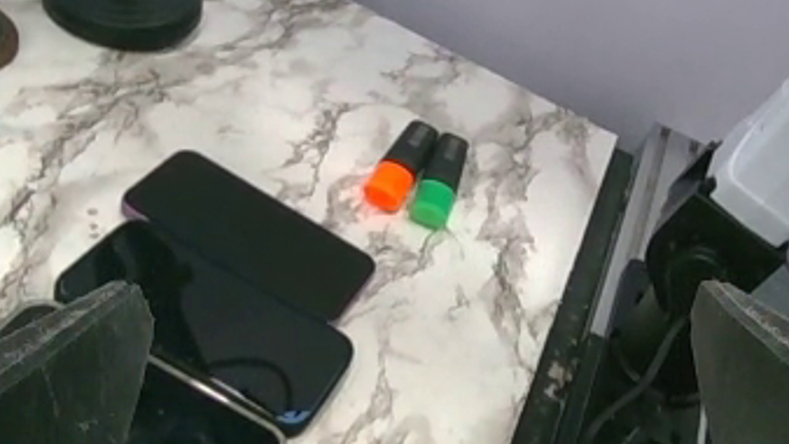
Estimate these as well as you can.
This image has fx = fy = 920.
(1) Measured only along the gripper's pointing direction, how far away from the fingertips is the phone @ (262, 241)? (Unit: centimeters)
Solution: 24.6cm
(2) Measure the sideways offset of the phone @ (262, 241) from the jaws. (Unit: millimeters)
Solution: left by 111mm
